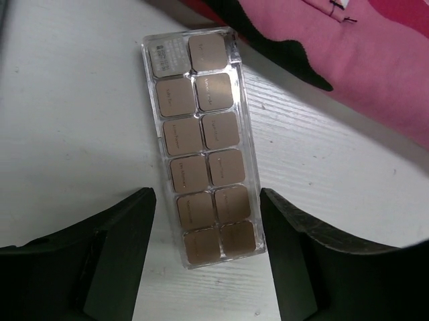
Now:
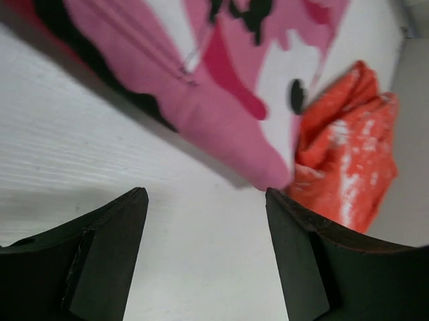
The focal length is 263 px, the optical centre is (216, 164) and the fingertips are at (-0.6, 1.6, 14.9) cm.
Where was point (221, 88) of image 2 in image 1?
[393, 22]
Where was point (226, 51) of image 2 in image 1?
out of view
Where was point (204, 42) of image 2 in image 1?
out of view
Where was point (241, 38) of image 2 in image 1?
out of view
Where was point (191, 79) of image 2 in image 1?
[346, 13]
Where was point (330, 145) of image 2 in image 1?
out of view
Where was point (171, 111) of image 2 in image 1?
[320, 60]
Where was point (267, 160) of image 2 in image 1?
out of view
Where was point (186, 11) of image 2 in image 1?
out of view
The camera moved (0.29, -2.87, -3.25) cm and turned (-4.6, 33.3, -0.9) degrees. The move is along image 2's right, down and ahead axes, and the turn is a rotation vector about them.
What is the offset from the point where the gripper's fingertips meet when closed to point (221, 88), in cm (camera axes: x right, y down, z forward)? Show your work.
In image 1: (393, 22)
Lens distortion: small
With the camera's turn undone = (393, 22) rotated by (4.6, -33.3, 0.9) degrees = (224, 23)
Parallax in y = 23 - 88 = -65 px
Pixels from centre = 23 - 164 = -141 px
Depth = (focal length * move down - pixels from centre * move ahead) / parallax = (263 * (-2.87) - (-141) * (-3.25)) / (-65) = (-754.81 - 458.25) / (-65) = -1213.06 / (-65) = 18.7 cm
Right of the camera = (x - centre x) * depth / focal length = (221 - 216) * 18.7 / 263 = 0.4 cm
Down from the camera = (y - centre y) * depth / focal length = (88 - 164) * 18.7 / 263 = -5.4 cm
Offset = (right, down, depth) - fingertips = (0.4, -5.4, 18.7) - (-0.6, 1.6, 14.9) = (1.0, -7.0, 3.8) cm
Between the fingers? no
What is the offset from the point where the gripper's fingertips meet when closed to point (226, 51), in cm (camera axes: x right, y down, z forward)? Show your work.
In image 1: out of view, so can't triangulate
Depth by eye ≈ 18.1 cm
Right of the camera = (x - centre x) * depth / focal length = (226 - 216) * 18.1 / 263 = 0.7 cm
Down from the camera = (y - centre y) * depth / focal length = (51 - 164) * 18.1 / 263 = -7.8 cm
Offset = (right, down, depth) - fingertips = (0.7, -7.8, 18.1) - (-0.6, 1.6, 14.9) = (1.3, -9.4, 3.2) cm
Between the fingers? no
